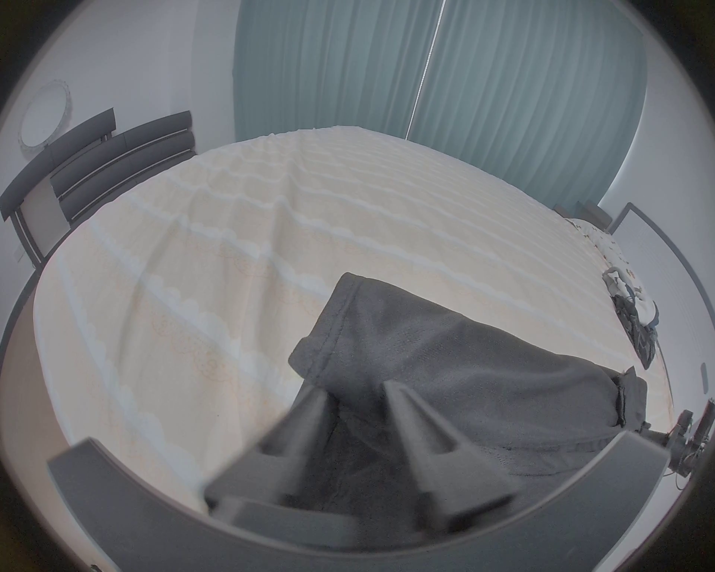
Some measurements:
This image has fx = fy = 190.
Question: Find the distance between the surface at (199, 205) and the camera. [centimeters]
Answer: 20.3 centimeters

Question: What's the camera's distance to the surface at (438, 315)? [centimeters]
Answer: 13.6 centimeters

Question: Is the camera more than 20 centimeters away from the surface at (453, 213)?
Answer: Yes

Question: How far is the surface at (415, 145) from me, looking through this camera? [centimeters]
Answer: 83.1 centimeters

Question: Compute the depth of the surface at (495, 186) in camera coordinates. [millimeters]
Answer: 626 millimeters

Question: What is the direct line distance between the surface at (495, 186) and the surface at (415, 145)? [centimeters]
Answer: 46.2 centimeters

